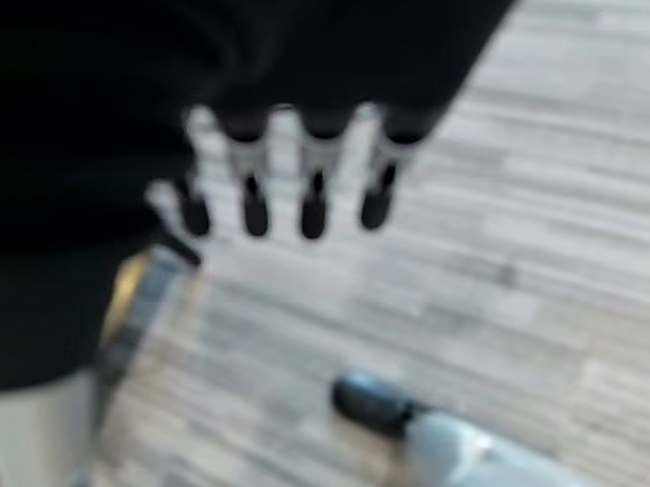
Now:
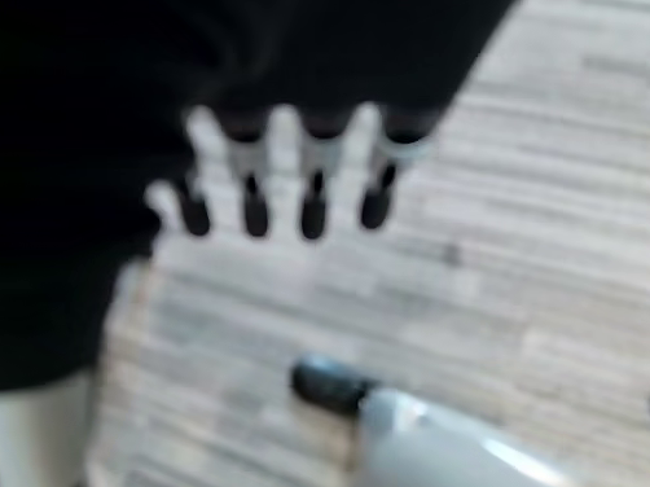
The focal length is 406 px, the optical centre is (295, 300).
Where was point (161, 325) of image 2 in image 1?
[206, 330]
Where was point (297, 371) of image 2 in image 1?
[338, 386]
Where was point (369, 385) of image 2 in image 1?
[415, 407]
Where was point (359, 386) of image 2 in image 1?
[404, 407]
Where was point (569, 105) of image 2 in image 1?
[641, 125]
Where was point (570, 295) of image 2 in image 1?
[636, 326]
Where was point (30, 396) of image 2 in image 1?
moved
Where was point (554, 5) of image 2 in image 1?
[627, 22]
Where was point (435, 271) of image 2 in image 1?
[489, 292]
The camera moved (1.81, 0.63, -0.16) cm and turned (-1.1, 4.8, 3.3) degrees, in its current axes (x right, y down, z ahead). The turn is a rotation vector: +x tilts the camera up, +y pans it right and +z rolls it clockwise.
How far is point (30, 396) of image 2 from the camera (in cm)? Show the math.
Match in image 1: it moved, so can't triangulate
Depth ≈ 11.7 cm
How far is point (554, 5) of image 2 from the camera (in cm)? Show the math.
Match in image 1: (627, 22)
Lens distortion: small
With the camera's turn undone = (627, 22) rotated by (1.1, -4.8, -3.3) degrees = (562, 11)
Parallax in x = 562 - 554 = 8 px, too small to triangulate
Depth ≈ 69.8 cm
